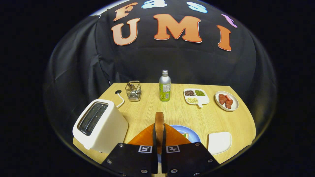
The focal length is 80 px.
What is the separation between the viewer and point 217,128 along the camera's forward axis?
27.1 cm

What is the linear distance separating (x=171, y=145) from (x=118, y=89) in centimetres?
62.7

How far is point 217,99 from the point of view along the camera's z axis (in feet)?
1.450

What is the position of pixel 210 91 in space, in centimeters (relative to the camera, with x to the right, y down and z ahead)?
(39.8, -0.5, 54.5)

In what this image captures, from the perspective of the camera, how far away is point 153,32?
1.493ft

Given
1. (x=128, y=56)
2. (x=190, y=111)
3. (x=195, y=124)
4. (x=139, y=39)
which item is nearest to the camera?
(x=195, y=124)

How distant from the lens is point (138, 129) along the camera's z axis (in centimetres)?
30.2

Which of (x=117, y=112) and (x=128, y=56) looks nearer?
(x=117, y=112)

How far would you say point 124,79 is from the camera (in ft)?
2.768

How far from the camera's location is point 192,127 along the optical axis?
1.004 ft

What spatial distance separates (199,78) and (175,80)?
0.729 feet

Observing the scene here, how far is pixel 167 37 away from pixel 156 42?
0.097 metres

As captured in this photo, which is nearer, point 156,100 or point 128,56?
point 156,100

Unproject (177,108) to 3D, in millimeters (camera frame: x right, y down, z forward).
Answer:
(96, 100, 419)

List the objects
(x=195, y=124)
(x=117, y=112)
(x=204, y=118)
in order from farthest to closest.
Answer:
(x=204, y=118), (x=195, y=124), (x=117, y=112)

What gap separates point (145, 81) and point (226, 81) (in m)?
0.840

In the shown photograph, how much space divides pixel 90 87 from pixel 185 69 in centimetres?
97.4

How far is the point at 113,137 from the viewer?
183 mm

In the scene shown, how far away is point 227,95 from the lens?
1.374 feet

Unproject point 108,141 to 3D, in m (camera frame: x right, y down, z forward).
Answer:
(-0.150, 0.168, 0.153)

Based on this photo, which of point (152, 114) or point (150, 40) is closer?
point (152, 114)

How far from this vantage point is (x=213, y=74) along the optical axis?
0.602 metres

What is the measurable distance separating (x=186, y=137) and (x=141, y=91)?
17.32 inches
